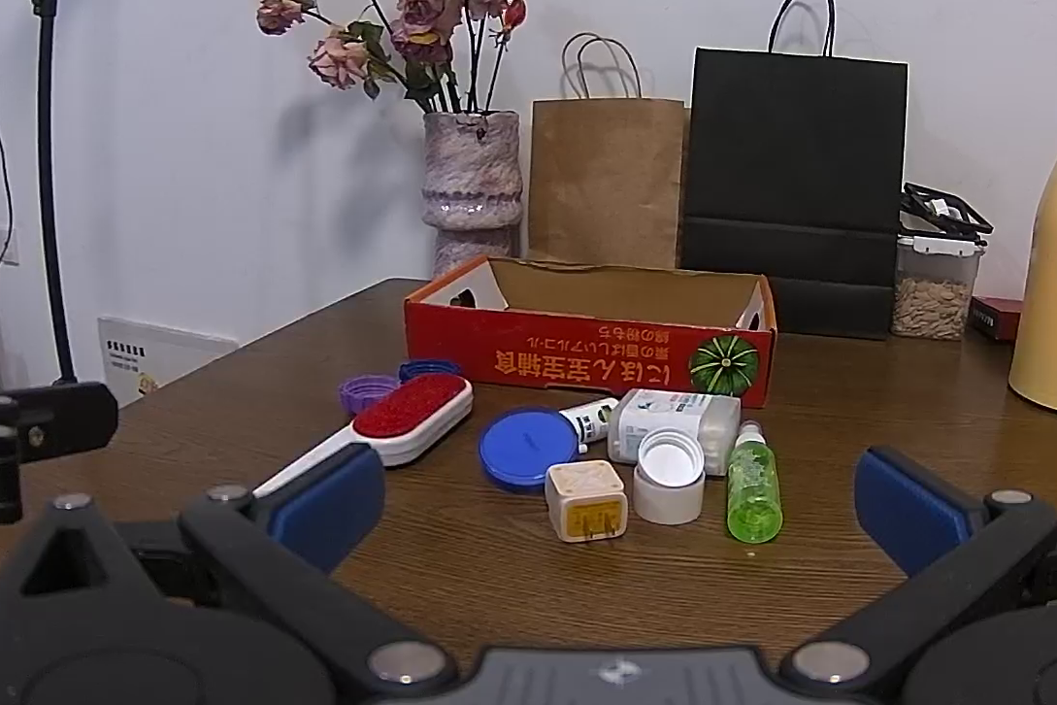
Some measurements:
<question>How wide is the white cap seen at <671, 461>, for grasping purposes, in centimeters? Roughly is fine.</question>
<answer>I'd put it at 4 cm.</answer>
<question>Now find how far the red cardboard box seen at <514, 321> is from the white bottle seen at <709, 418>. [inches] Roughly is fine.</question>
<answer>I'd say 8 in.</answer>
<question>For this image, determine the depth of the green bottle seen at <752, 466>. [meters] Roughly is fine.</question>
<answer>It's 0.44 m away.</answer>
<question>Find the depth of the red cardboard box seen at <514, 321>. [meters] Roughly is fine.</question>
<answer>I'd say 0.61 m.</answer>
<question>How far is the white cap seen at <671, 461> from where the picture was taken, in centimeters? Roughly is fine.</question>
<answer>44 cm or so.</answer>
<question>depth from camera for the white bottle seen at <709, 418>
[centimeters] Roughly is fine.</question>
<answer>Roughly 48 cm from the viewpoint.</answer>
